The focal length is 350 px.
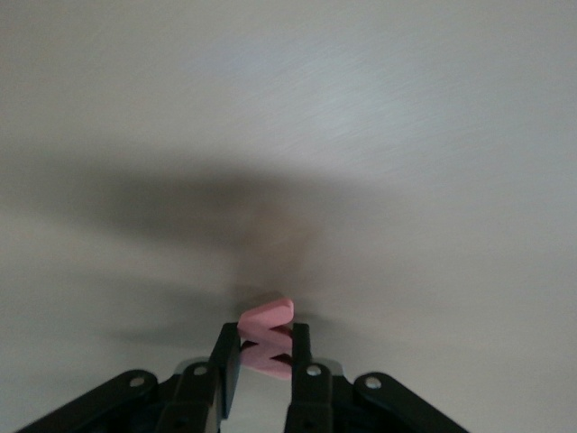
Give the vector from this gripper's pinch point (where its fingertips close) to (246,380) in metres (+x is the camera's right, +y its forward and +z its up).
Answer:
(-0.011, 0.008, -0.020)

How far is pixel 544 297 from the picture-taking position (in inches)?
6.71

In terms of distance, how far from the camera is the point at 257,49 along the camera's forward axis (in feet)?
0.47

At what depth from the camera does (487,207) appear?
0.16 metres

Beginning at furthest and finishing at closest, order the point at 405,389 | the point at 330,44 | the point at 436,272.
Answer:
the point at 436,272 > the point at 330,44 > the point at 405,389

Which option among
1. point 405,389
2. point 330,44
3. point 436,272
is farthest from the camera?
point 436,272

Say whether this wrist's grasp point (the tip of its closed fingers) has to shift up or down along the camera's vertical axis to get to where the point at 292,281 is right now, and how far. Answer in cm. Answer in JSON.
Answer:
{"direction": "up", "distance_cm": 3.0}

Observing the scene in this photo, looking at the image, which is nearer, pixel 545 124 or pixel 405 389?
pixel 405 389

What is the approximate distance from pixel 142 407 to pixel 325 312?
3.49 inches

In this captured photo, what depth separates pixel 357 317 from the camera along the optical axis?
0.551 ft

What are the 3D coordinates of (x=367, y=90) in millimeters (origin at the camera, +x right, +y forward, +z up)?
(33, 150, 55)

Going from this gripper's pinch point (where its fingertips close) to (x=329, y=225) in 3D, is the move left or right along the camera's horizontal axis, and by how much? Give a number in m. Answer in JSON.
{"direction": "right", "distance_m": 0.028}

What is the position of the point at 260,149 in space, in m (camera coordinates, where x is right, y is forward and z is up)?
(-0.013, 0.152, 0.030)

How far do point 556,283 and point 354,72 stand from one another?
141 mm

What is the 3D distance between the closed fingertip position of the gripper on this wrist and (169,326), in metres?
0.05

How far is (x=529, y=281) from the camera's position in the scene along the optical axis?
0.17 meters

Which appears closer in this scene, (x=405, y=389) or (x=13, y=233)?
(x=405, y=389)

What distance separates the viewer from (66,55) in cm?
14.2

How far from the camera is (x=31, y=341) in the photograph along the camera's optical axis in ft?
0.54

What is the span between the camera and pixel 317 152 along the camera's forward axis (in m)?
0.15

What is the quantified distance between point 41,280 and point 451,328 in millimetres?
196

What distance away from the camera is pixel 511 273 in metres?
0.17

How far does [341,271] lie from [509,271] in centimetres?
8.2

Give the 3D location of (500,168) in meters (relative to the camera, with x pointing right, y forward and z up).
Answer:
(0.096, 0.158, 0.023)

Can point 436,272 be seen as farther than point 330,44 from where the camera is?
Yes

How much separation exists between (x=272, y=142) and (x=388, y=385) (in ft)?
0.34

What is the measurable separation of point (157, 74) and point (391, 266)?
0.13m
